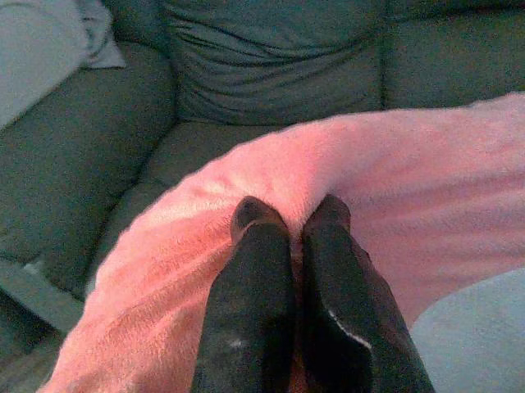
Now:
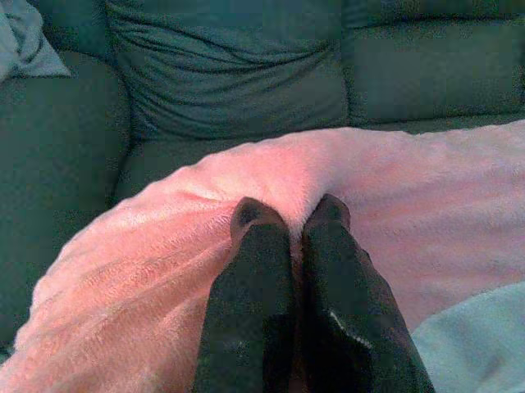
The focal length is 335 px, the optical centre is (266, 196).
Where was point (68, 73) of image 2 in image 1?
[124, 64]
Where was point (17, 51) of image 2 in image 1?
[87, 47]
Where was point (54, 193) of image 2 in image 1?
[88, 165]
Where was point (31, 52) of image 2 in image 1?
[97, 48]
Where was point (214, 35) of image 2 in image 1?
[246, 32]
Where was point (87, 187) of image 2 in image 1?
[117, 161]
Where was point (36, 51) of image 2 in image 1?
[101, 47]
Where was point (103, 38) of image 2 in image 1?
[159, 32]
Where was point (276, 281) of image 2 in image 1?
on the gripper
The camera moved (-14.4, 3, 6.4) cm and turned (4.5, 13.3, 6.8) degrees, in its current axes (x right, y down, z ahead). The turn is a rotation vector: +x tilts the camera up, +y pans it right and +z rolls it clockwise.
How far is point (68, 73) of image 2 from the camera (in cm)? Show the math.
Same point in image 1: (124, 64)
Lens distortion: small
Corrected for the turn = (124, 64) rotated by (-4.5, -13.3, -6.8) degrees = (10, 101)
Shift in x = 10 - 68 = -58 px
Pixels from centre = 10 - 266 = -256 px
Depth = (focal length * move right - pixels from centre * move ahead) / shift = (335 * (-14.4) - (-256) * 6.4) / (-58) = (-4824 - (-1638.4)) / (-58) = -3185.6 / (-58) = 54.9 cm
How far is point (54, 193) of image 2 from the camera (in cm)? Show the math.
Same point in image 1: (88, 165)
Lens distortion: small
Corrected for the turn = (88, 165) rotated by (-4.5, -13.3, -6.8) degrees = (-29, 218)
Shift in x = -29 - 54 = -83 px
Pixels from centre = -29 - 266 = -295 px
Depth = (focal length * move right - pixels from centre * move ahead) / shift = (335 * (-14.4) - (-295) * 6.4) / (-83) = (-4824 - (-1888)) / (-83) = -2936 / (-83) = 35.4 cm
